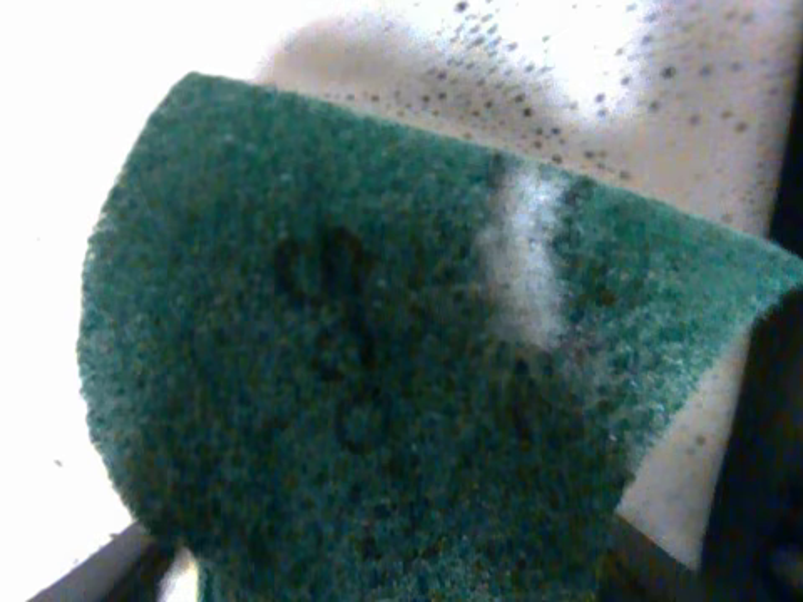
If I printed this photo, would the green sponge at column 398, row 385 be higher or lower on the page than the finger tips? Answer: Higher
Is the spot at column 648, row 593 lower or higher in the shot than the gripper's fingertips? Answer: Lower
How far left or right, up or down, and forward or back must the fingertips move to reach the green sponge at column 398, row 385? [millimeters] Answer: Right: 3 mm, up: 34 mm, back: 16 mm
